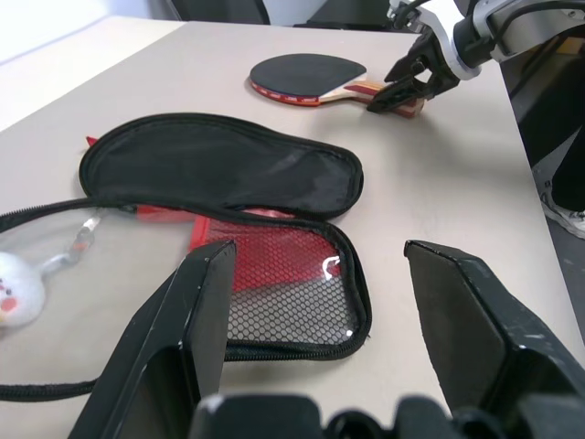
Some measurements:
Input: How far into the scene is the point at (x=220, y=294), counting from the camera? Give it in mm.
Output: About 82 mm
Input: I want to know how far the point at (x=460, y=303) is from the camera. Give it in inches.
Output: About 2.9 in
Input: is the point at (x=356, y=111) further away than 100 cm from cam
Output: No
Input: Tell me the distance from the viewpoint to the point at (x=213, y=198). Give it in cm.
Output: About 29.5 cm
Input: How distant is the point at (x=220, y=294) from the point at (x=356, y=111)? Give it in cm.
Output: About 39.3 cm
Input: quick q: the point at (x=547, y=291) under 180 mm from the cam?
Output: No
